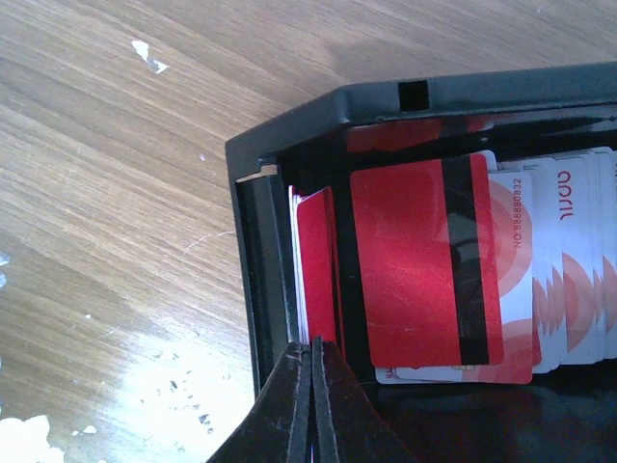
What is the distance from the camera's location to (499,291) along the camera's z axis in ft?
0.475

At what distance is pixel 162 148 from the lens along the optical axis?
16.7cm

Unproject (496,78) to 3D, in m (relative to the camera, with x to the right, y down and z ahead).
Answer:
(0.042, -0.035, 0.085)

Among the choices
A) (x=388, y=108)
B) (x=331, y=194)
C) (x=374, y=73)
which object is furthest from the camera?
(x=374, y=73)

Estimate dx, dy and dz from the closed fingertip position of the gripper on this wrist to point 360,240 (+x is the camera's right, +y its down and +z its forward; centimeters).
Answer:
(2.0, -3.0, 5.7)

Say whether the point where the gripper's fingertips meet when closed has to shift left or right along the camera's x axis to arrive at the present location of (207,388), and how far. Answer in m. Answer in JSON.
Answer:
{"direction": "left", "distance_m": 0.048}

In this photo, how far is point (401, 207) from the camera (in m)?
0.147

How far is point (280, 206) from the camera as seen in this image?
0.105 meters

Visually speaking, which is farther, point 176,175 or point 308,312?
point 176,175

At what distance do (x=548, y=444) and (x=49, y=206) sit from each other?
0.215 m

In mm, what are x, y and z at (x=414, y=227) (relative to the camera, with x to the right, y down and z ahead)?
(40, -2, 147)

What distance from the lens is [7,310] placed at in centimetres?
17.3

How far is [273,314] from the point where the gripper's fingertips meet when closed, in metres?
0.025

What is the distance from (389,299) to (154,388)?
0.117m

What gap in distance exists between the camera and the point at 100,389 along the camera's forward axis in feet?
0.575

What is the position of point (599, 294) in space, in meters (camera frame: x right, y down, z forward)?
(0.116, 0.025, 0.150)

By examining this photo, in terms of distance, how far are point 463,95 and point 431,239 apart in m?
0.072

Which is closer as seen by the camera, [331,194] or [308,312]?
[308,312]

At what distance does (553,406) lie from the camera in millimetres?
137

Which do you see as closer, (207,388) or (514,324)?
(514,324)

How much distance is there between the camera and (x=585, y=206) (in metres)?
0.148

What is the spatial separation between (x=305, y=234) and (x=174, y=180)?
0.089m

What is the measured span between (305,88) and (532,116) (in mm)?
96

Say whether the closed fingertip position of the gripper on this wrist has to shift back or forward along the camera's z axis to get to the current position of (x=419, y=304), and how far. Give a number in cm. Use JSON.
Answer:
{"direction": "forward", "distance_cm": 5.3}

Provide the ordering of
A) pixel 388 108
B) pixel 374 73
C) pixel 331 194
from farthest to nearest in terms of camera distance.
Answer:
pixel 374 73 → pixel 331 194 → pixel 388 108

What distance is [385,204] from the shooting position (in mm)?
149

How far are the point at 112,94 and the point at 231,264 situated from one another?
0.092m
